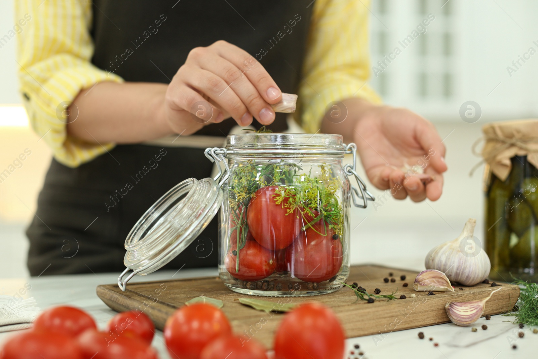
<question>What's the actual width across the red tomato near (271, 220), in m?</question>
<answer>I'd estimate 0.04 m.</answer>
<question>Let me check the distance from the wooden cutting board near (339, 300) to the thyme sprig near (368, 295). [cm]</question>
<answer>Looks like 3 cm.</answer>
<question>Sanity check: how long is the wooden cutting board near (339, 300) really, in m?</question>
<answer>Maybe 0.33 m.</answer>
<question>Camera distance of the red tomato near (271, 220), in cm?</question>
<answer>About 56 cm from the camera.</answer>
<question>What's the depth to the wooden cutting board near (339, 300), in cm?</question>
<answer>Looks like 56 cm.</answer>
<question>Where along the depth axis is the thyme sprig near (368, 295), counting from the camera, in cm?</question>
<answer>Close to 57 cm.</answer>
